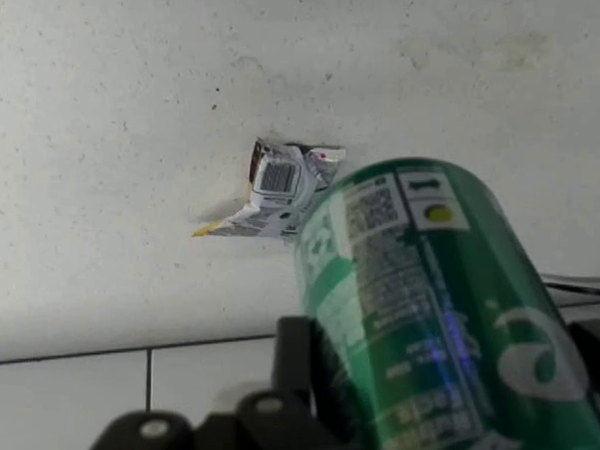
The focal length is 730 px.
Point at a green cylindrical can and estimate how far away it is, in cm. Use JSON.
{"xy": [455, 366], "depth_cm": 13.1}
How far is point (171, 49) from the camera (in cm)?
58.8
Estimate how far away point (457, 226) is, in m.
0.159
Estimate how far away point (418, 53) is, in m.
0.623
